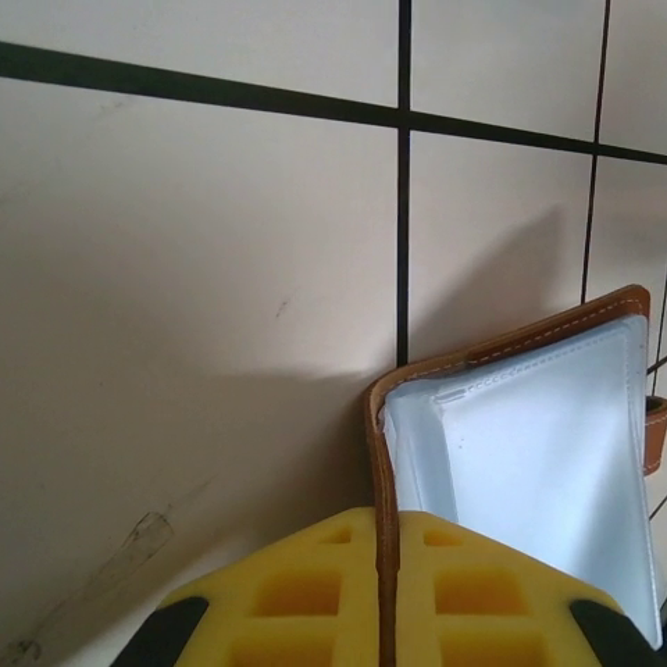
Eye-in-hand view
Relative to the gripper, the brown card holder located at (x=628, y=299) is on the right.
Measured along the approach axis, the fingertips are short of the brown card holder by 6.3 centimetres.
